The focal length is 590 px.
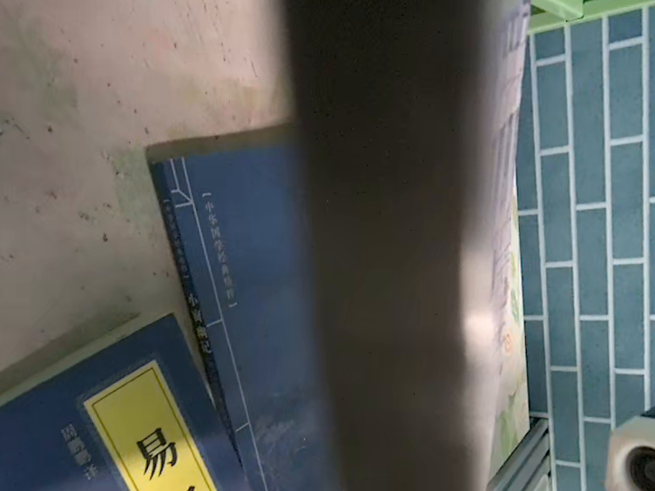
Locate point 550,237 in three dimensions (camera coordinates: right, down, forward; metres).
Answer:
(0.274, -0.007, 0.697)

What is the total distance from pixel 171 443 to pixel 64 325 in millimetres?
56

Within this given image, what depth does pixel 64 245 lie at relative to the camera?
0.238 metres

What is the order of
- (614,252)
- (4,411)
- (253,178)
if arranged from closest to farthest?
(4,411) → (253,178) → (614,252)

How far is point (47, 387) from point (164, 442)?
0.159 feet

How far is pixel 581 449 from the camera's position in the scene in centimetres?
69.3

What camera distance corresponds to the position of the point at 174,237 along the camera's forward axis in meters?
0.272

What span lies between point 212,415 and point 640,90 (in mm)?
582

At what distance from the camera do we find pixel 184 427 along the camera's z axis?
245mm

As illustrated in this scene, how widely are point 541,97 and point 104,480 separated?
2.051 ft

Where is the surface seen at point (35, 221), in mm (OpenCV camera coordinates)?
(-99, -5, 230)

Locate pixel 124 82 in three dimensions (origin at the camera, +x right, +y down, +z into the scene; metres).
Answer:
(-0.076, -0.056, 0.266)

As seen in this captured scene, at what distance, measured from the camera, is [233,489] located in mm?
257

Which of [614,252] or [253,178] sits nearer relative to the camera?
[253,178]

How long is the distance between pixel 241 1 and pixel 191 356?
168 millimetres

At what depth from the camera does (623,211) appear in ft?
2.110

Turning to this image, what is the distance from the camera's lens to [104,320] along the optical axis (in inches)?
9.68

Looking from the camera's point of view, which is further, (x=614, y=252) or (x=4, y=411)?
(x=614, y=252)

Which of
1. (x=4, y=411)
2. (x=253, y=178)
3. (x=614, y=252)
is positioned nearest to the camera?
(x=4, y=411)

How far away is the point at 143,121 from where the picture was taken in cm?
27.1

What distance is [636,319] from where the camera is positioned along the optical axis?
2.103 ft

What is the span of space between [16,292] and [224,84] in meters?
0.135
